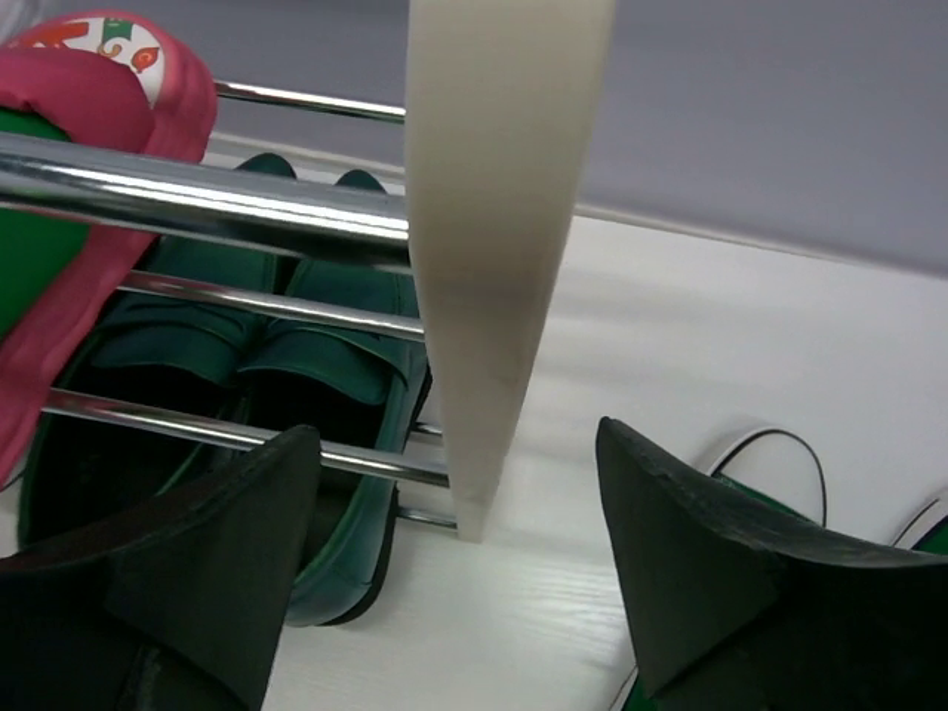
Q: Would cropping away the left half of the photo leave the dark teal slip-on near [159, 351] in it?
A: No
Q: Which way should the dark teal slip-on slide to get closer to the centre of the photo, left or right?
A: Right
